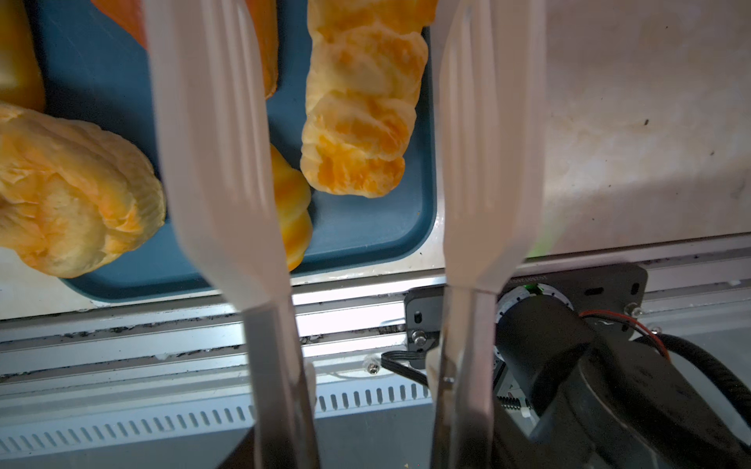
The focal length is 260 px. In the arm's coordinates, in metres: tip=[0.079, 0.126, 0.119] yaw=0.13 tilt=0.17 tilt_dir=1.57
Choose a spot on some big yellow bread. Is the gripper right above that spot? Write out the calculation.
Big yellow bread: pixel (369, 57)
Going straight down, the gripper lands at: (374, 257)
Error right in the picture ≈ -0.003 m
Error up in the picture ≈ 0.110 m
Picture right, in the arm's axes = (cos(yaw), sin(yaw)) = (cos(0.13), sin(0.13)) = (0.992, 0.130)
Picture up, in the arm's axes = (-sin(yaw), cos(yaw)) = (-0.130, 0.992)
Move = error right × picture right + error up × picture up = -0.003 × (0.992, 0.130) + 0.110 × (-0.130, 0.992) = (-0.017, 0.109) m
New position = tip + move = (0.079, 0.126) + (-0.017, 0.109) = (0.062, 0.235) m
Distance to move = √((-0.017)² + 0.109²) = 0.110 m
Lined up (within 0.02 m)? 0.110 ≥ 0.02, so no
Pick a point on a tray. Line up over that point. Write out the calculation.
Tray: pixel (92, 59)
Going straight down, the gripper lands at: (374, 257)
Error right in the picture ≈ -0.161 m
Error up in the picture ≈ 0.118 m
Picture right, in the arm's axes = (cos(yaw), sin(yaw)) = (cos(0.13), sin(0.13)) = (0.992, 0.130)
Picture up, in the arm's axes = (-sin(yaw), cos(yaw)) = (-0.130, 0.992)
Move = error right × picture right + error up × picture up = -0.161 × (0.992, 0.130) + 0.118 × (-0.130, 0.992) = (-0.175, 0.096) m
New position = tip + move = (0.079, 0.126) + (-0.175, 0.096) = (-0.096, 0.222) m
Distance to move = √((-0.175)² + 0.096²) = 0.200 m
Lined up already (within 0.02 m)? 0.200 ≥ 0.02, so no
